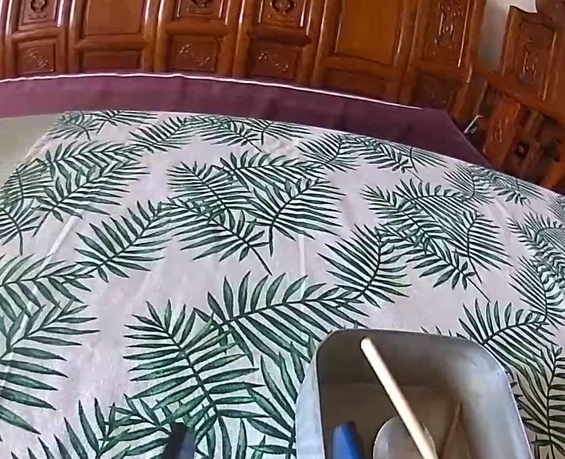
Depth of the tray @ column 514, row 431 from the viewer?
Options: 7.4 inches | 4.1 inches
7.4 inches
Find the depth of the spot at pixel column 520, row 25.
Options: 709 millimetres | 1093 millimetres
1093 millimetres
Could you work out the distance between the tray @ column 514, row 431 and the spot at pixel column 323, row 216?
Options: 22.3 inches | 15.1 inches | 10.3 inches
10.3 inches
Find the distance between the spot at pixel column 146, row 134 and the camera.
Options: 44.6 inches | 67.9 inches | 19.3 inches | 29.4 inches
19.3 inches
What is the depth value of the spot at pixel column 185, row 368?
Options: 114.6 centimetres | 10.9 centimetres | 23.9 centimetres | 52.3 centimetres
23.9 centimetres
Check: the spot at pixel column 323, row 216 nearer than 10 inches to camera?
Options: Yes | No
No
